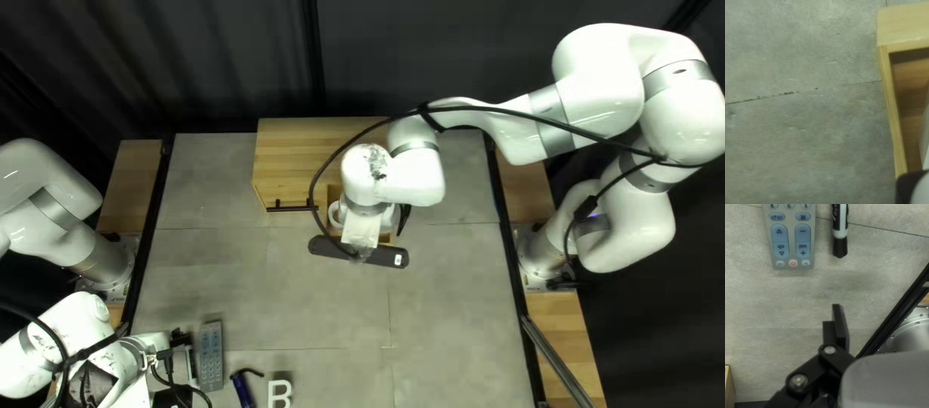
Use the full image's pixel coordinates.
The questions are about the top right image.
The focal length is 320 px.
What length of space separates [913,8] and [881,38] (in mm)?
49

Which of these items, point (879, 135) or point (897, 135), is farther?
point (879, 135)

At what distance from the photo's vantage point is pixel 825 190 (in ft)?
1.558

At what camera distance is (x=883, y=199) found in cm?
47.4

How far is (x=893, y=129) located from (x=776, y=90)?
0.207 m

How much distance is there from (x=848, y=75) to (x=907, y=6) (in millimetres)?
148

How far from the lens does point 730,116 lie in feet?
1.347

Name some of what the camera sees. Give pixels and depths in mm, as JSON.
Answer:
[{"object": "drawer", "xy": [887, 94], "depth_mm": 186}]

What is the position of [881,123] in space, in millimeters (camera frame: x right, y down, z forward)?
(67, 26, 389)

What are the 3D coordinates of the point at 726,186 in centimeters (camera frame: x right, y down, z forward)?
(-14.1, 12.1, 49.3)

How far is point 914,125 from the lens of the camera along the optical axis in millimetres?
270

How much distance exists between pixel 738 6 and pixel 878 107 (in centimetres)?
18.6

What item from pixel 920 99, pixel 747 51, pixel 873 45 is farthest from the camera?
pixel 747 51

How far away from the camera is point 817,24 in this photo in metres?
0.323

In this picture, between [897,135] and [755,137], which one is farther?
[755,137]

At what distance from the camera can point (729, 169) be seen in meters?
0.469

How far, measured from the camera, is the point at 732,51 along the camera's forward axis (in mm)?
355

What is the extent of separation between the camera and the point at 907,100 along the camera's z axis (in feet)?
0.847
